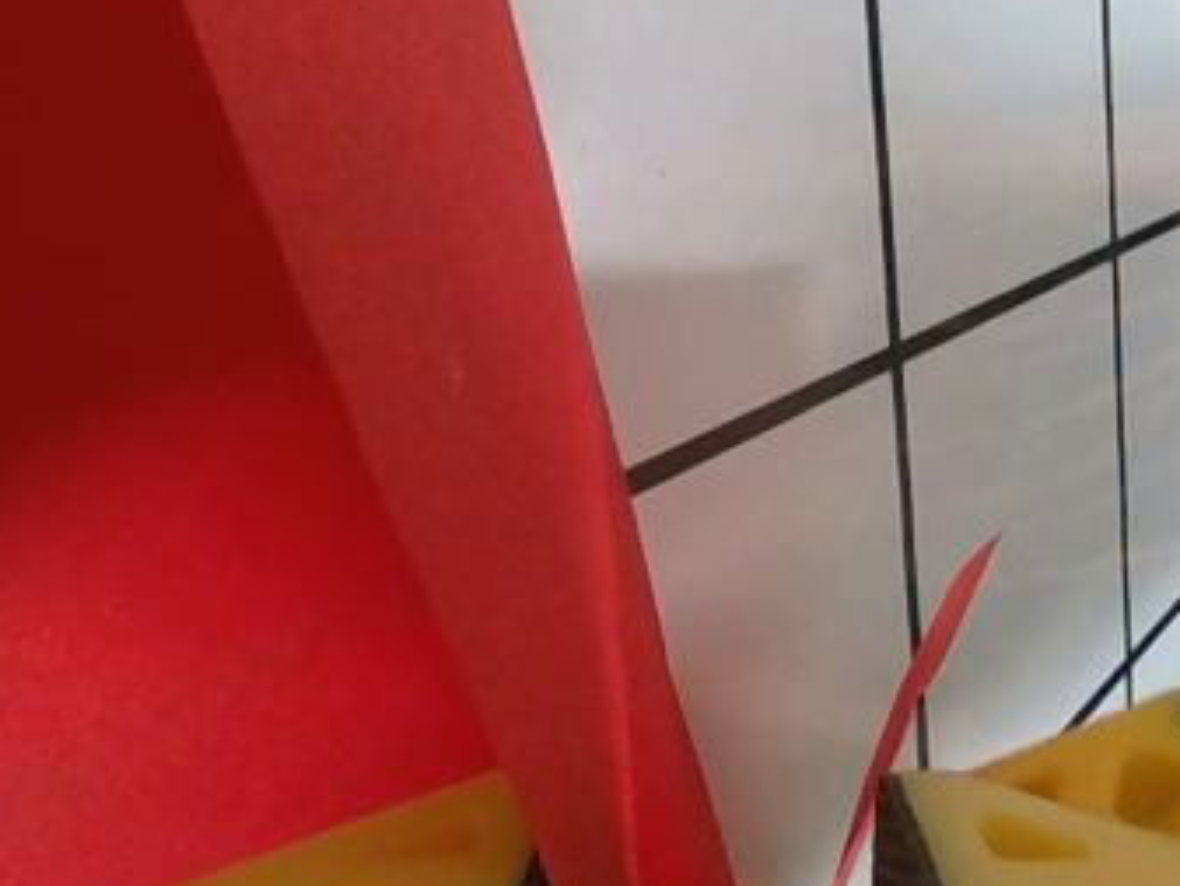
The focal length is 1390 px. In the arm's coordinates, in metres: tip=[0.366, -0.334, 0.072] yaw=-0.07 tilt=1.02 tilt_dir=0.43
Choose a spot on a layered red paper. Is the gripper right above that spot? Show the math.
Layered red paper: pixel (117, 495)
Where the gripper would land: (213, 683)
Error right in the picture ≈ -0.008 m
Error up in the picture ≈ 0.018 m
Picture right, in the arm's axes = (cos(yaw), sin(yaw)) = (cos(-0.07), sin(-0.07)) = (0.998, -0.070)
Picture up, in the arm's axes = (-sin(yaw), cos(yaw)) = (0.070, 0.998)
Move = error right × picture right + error up × picture up = -0.008 × (0.998, -0.070) + 0.018 × (0.070, 0.998) = (-0.007, 0.019) m
Goal = tip + move = (0.366, -0.334) + (-0.007, 0.019) = (0.359, -0.315) m
Length of the move = √((-0.007)² + 0.019²) = 0.02025 m
Lined up (within 0.02 m)? 0.02025 ≥ 0.02, so no
